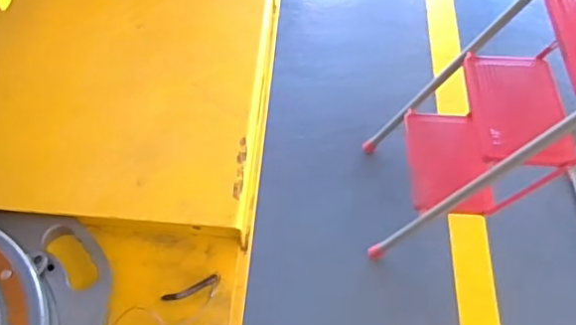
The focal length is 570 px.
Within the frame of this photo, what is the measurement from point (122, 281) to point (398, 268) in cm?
97.5

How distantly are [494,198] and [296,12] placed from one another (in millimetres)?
1097

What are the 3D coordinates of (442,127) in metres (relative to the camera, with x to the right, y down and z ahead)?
(0.393, -0.093, 1.498)

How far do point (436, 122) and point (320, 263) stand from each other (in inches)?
18.98

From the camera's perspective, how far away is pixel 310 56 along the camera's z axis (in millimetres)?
2115

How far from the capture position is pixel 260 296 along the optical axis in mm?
1440

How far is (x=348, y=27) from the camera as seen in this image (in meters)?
2.100

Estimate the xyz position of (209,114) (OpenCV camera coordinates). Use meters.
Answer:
(-0.109, -0.066, 0.760)

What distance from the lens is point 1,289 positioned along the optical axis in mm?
618

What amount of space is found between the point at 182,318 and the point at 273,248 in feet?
3.059

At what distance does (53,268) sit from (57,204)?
2.98 inches

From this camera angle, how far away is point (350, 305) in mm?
1466

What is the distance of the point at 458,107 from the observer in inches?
70.62

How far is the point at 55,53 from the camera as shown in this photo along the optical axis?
0.795 meters

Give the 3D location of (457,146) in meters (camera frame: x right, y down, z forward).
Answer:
(0.420, -0.043, 1.465)

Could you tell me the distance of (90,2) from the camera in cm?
85.8

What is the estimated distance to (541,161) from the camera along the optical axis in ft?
4.220

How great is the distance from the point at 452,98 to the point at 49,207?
1.413 meters
